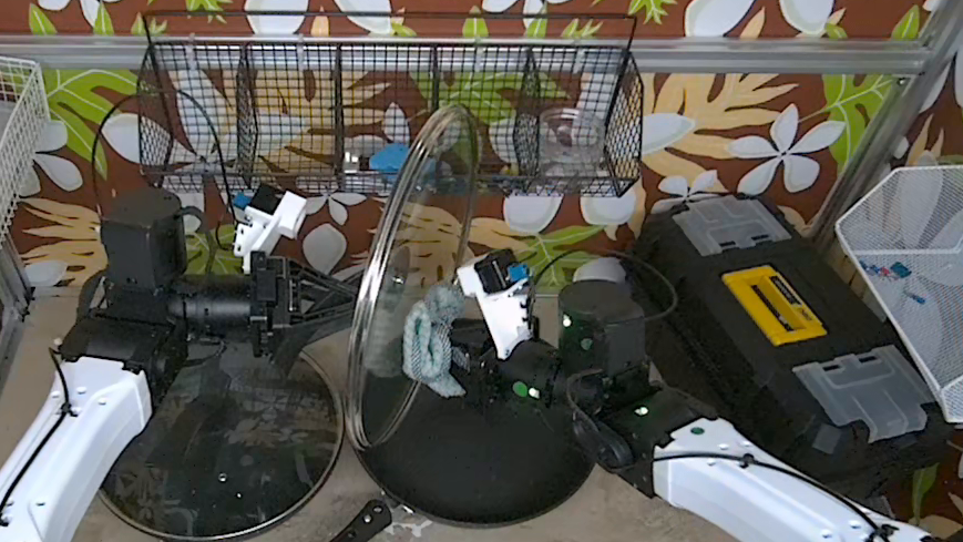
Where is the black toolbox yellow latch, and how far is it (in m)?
(813, 365), 0.904 m
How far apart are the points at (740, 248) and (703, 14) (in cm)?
28.9
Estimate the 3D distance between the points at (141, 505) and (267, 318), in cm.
49.9
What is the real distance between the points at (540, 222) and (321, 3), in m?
0.443
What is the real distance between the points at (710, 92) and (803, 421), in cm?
43.0
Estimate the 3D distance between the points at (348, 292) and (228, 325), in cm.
10.6
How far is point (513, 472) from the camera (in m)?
0.986
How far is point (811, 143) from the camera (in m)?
1.080
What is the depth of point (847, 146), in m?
1.080
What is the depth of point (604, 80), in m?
0.955
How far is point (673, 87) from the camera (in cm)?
100.4
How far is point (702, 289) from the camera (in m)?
1.019
